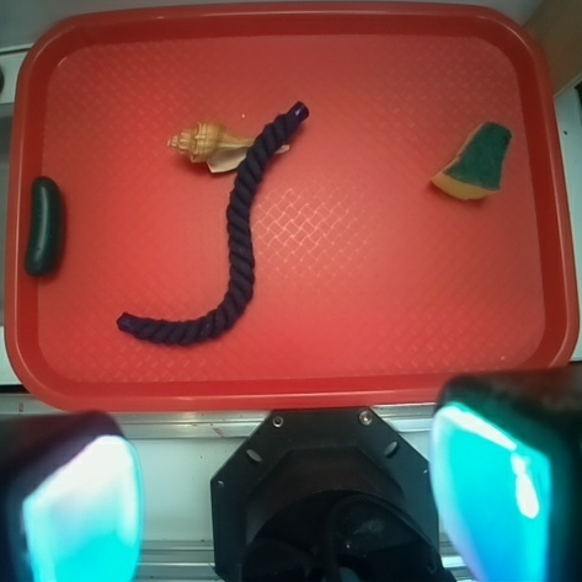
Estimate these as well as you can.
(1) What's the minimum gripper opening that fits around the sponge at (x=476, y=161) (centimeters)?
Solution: around 4.0 centimeters
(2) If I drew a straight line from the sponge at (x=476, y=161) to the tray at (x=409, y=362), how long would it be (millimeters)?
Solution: around 154 millimeters
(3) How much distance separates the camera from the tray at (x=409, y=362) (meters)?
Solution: around 0.291 meters
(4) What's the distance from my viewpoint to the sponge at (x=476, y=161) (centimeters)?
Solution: around 29.1 centimeters
